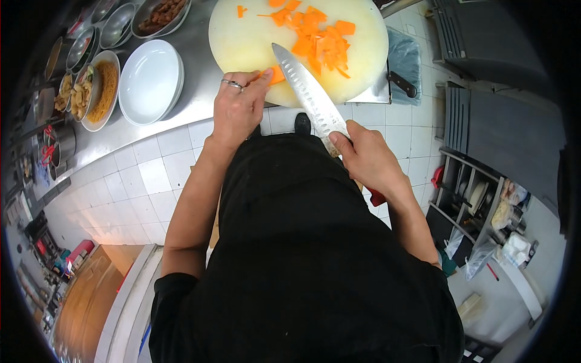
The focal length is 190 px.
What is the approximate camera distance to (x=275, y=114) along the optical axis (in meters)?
1.12

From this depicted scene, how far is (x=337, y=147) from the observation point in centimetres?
28.3

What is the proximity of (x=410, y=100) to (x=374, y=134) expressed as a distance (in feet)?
2.11

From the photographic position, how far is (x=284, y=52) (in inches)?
9.70

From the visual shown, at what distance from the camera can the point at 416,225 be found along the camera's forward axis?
9.89 inches

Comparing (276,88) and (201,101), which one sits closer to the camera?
(276,88)

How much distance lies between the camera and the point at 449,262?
4.240 ft

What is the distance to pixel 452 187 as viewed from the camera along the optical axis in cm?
126.5

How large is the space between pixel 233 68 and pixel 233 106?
10.2cm

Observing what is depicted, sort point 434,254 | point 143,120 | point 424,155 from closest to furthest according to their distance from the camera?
point 434,254 → point 143,120 → point 424,155

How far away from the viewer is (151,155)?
1101mm

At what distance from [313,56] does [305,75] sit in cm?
6.8

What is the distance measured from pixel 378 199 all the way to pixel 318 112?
0.19 metres

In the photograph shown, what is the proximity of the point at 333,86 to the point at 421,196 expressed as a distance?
1.72 metres

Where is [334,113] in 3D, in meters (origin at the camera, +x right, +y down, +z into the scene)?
(0.076, -0.126, 0.274)

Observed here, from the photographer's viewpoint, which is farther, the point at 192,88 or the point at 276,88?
the point at 192,88

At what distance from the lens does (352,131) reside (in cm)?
26.4

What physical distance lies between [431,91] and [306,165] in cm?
165.5

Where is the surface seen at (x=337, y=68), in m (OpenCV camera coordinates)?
(0.096, -0.236, 0.289)

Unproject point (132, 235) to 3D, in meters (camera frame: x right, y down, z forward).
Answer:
(-1.540, 0.436, 1.340)

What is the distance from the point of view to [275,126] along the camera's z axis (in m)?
1.14

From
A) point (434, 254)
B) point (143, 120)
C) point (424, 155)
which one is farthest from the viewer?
point (424, 155)

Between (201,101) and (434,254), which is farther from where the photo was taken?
(201,101)
